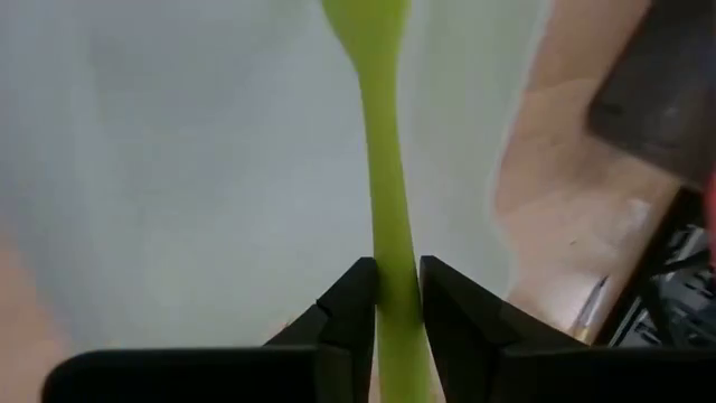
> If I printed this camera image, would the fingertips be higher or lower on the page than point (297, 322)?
Higher.
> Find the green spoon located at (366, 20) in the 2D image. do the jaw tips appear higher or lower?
Lower.
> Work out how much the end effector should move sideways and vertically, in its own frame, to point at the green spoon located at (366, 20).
8 mm left / 73 mm up.
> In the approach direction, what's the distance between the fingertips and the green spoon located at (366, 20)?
~44 mm.
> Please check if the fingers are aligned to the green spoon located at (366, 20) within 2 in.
No.
